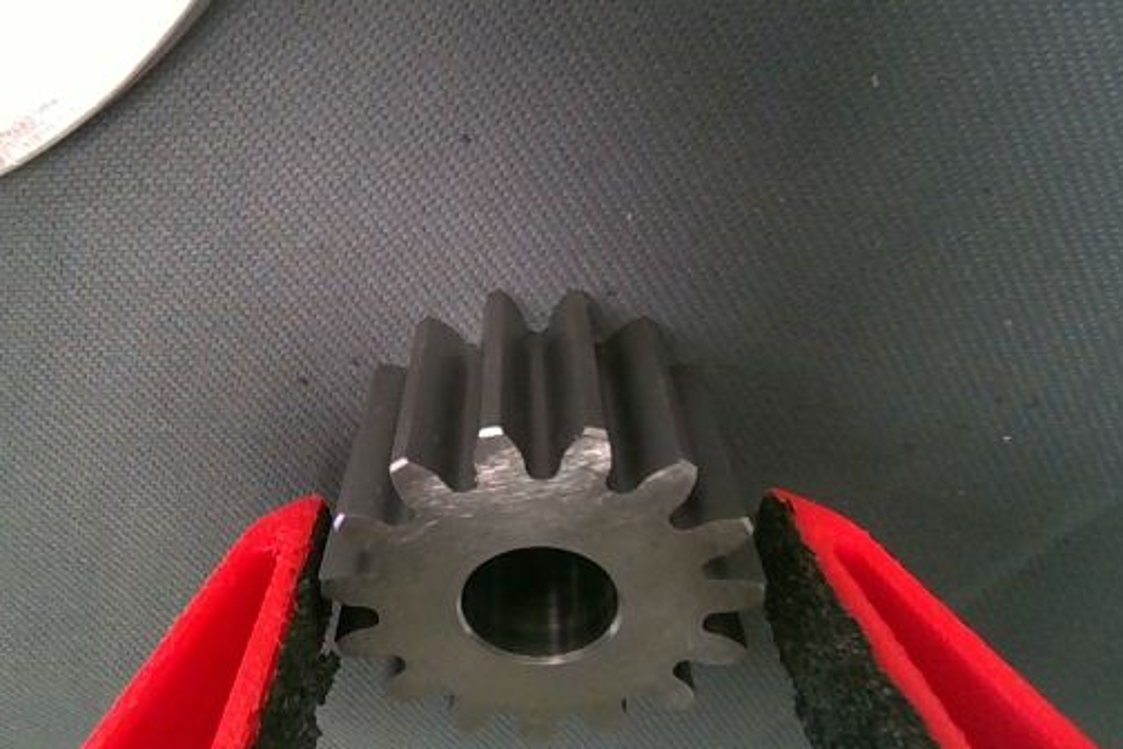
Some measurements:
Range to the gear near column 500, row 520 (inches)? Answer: The depth is 3.0 inches.
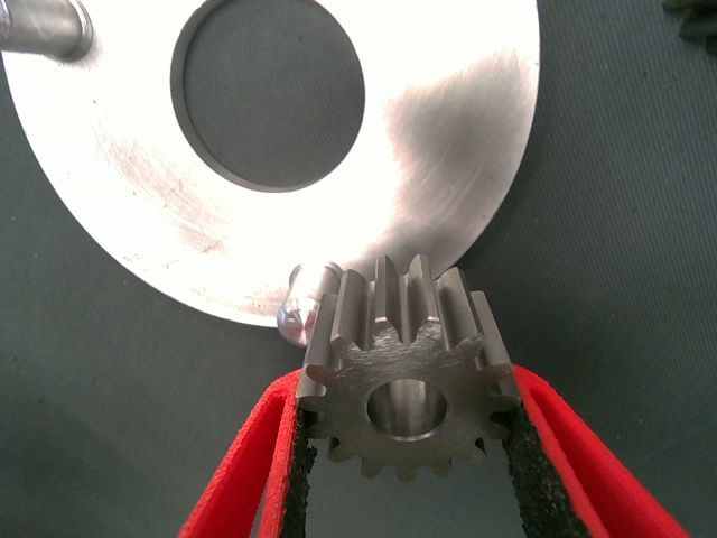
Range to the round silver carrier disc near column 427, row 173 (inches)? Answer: The depth is 4.5 inches.
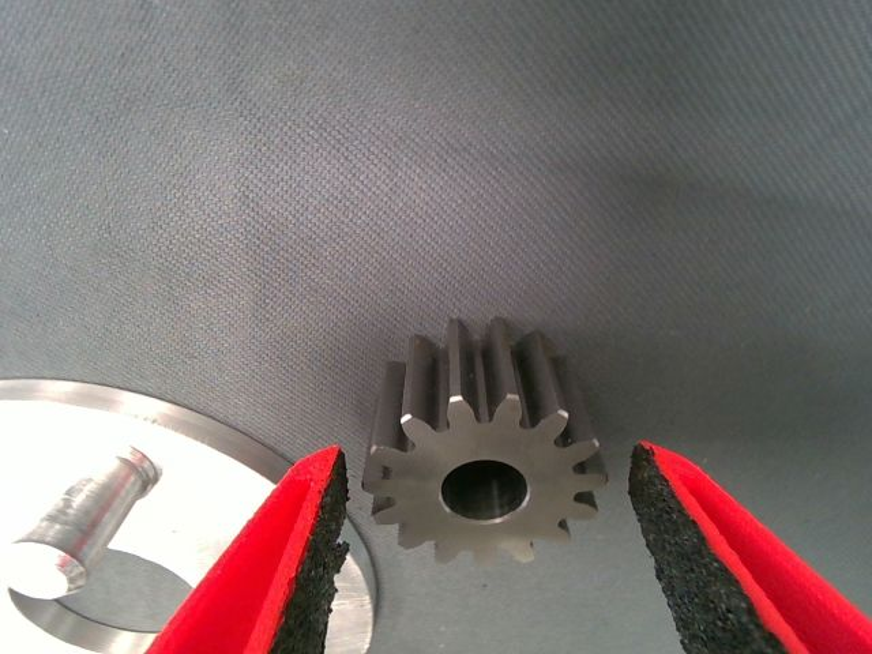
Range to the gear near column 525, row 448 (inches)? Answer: The depth is 3.3 inches.
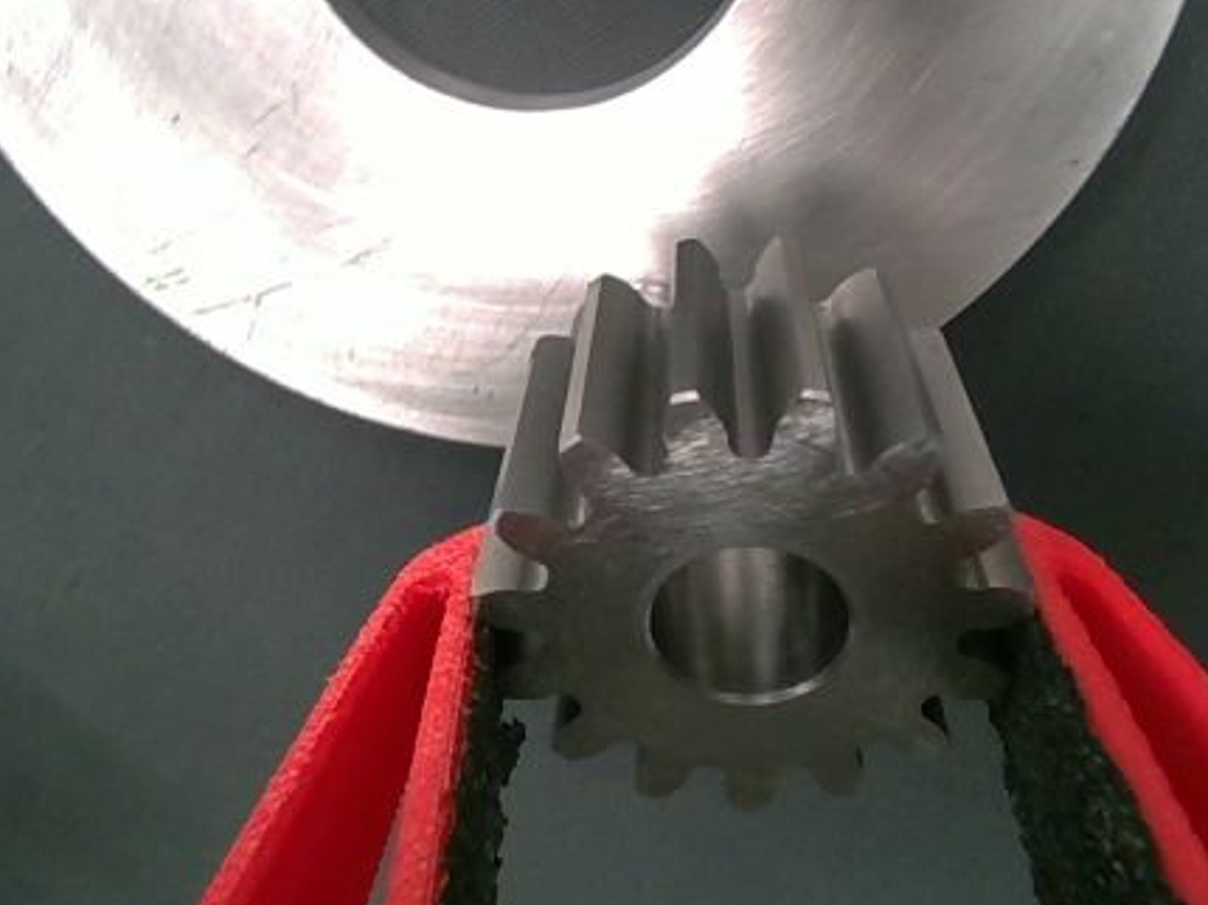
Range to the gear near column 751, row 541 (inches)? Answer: The depth is 3.0 inches.
